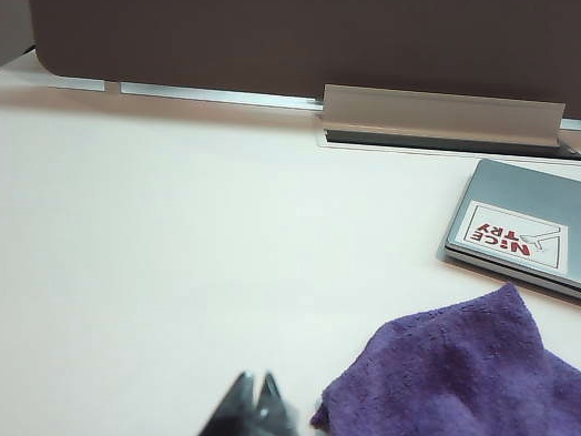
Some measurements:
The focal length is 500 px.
Distance, please: fingertips to the laptop located at (568,236). Give it in centimeters. Round it. Answer: approximately 45 centimeters
